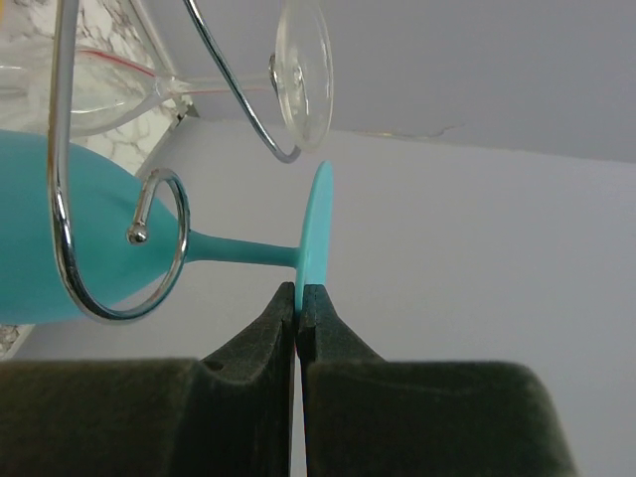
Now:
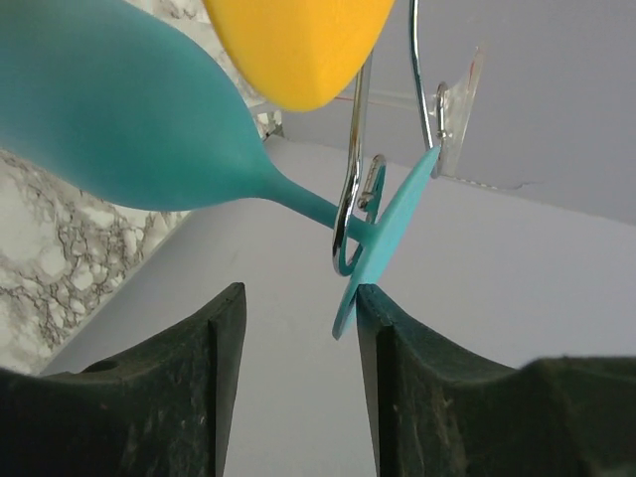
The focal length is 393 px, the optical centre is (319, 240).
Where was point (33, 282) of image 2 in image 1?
out of view
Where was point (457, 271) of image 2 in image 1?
[387, 231]
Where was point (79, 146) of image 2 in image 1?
moved
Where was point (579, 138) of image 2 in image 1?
[486, 75]
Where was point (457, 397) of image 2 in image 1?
on the gripper
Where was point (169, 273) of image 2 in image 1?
hidden
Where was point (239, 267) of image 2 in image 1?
hidden
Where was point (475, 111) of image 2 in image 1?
[380, 62]
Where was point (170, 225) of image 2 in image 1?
hidden
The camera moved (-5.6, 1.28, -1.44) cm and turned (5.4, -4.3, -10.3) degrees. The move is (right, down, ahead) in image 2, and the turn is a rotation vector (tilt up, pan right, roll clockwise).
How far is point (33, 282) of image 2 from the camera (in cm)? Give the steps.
Match in image 1: out of view, so can't triangulate
Estimated depth ≈ 37.5 cm
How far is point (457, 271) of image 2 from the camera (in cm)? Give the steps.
Match in image 1: (387, 231)
Lens distortion: small
Without the rotation = (387, 231) rotated by (-5.4, 4.3, 10.3) degrees = (415, 283)
Shift in x = 415 − 457 = -42 px
Pixels from centre = 415 − 319 = 96 px
Depth = (focal length × move right − pixels from centre × move ahead) / shift = (393 × (-5.6) − 96 × (-1.44)) / (-42) = (-2200.8 − (-138.24)) / (-42) = -2062.56 / (-42) = 49.1 cm
